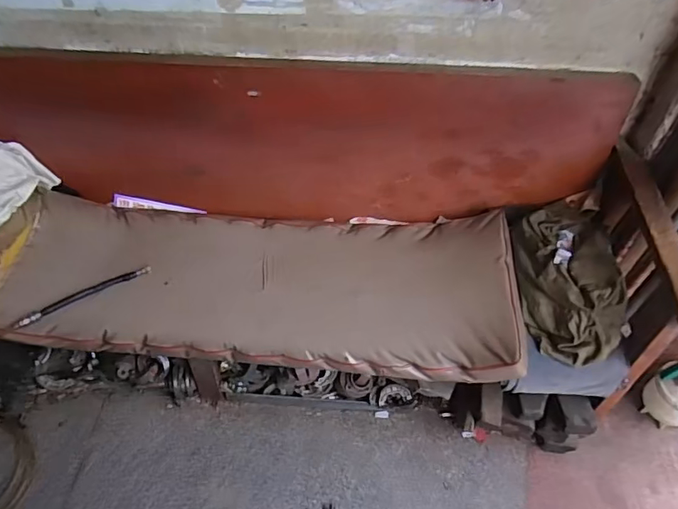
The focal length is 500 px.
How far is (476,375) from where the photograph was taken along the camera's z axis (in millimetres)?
1117

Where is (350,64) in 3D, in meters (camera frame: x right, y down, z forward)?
(0.025, -0.472, 1.268)

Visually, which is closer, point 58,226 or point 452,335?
point 452,335

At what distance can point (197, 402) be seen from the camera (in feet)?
4.575

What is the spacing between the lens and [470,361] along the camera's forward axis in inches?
43.69

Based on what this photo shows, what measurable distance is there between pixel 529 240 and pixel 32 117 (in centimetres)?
139.8

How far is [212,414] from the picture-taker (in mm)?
1374

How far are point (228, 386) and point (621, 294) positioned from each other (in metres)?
1.019

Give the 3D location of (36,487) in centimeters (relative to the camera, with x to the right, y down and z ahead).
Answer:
(-79.3, 61.0, 123.3)

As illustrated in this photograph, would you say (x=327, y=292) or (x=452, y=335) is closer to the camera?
(x=452, y=335)

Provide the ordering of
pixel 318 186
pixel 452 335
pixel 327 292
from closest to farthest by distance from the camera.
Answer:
1. pixel 452 335
2. pixel 327 292
3. pixel 318 186

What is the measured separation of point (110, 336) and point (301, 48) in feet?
2.756

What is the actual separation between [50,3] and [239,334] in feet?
3.102

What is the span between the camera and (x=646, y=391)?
1.401 m

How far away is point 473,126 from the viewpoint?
128.3 centimetres

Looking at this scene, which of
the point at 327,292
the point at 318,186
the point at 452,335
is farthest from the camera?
the point at 318,186

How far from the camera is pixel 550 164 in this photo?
1.303 m

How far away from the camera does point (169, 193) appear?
147.8 cm

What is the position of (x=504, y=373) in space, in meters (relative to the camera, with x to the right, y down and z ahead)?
(0.358, 0.262, 1.081)

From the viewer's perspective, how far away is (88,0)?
1.230 metres

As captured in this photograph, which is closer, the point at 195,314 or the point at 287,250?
the point at 195,314

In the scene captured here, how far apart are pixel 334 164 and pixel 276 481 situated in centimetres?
87.2

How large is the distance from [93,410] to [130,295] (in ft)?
1.379
